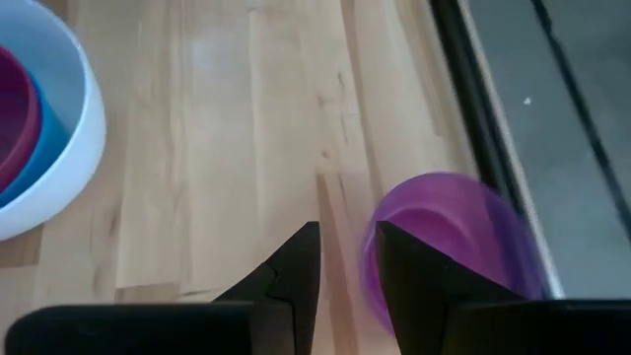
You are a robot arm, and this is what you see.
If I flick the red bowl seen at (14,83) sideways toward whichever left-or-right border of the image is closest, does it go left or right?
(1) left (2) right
1
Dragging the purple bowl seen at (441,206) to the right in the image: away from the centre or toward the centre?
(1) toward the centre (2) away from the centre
2
